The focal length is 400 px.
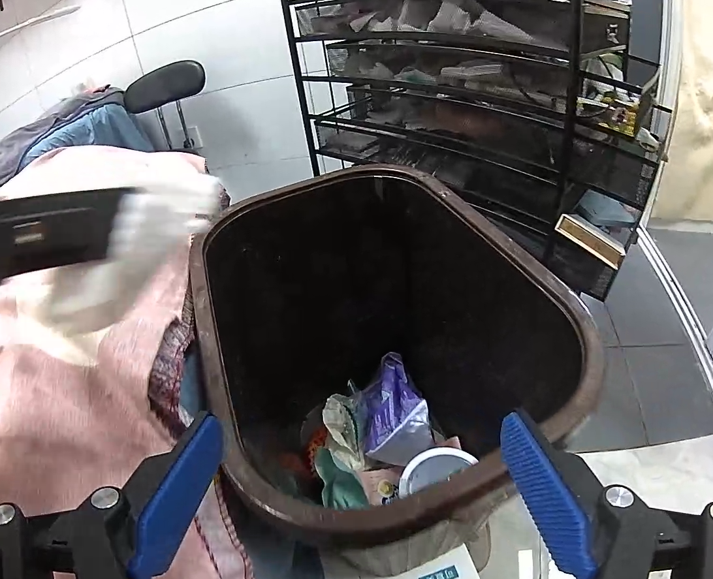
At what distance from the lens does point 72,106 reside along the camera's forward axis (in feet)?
3.009

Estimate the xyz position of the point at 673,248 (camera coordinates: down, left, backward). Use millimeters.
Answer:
(-171, -1175, -1151)

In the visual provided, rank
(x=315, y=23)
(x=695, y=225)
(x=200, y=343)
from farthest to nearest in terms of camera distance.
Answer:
1. (x=695, y=225)
2. (x=315, y=23)
3. (x=200, y=343)

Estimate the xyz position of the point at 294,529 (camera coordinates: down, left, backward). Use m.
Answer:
(0.096, 0.025, -0.139)

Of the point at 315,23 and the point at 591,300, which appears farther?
the point at 591,300

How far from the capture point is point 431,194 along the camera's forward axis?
1.070 ft

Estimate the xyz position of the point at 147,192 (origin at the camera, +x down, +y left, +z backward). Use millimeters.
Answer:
(-28, 59, -102)

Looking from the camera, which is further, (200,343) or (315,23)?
(315,23)

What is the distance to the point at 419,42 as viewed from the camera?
454 mm

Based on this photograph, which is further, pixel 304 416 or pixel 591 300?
pixel 591 300

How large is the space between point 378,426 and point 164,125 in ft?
4.107

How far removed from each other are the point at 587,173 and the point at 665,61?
1044 millimetres

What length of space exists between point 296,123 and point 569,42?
3.455 ft

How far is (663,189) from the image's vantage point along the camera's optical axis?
1.144m

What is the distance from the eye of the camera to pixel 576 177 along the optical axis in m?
0.403

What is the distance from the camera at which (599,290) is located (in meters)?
0.467

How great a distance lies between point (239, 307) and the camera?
0.345 m

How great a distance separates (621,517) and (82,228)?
0.447 feet

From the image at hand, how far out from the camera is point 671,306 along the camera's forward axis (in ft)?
3.168

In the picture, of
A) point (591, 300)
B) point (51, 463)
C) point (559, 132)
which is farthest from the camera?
point (591, 300)

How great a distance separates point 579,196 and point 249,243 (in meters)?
0.431

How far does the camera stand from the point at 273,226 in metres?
0.361

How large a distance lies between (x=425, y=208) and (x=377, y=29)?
1.072ft
